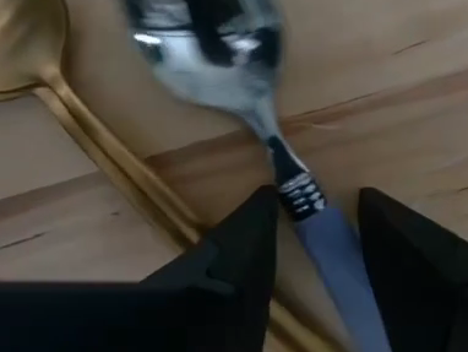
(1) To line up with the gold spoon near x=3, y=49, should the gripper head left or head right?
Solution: left
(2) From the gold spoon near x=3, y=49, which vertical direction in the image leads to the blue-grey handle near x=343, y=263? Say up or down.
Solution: down
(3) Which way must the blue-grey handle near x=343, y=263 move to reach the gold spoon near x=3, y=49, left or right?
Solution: left
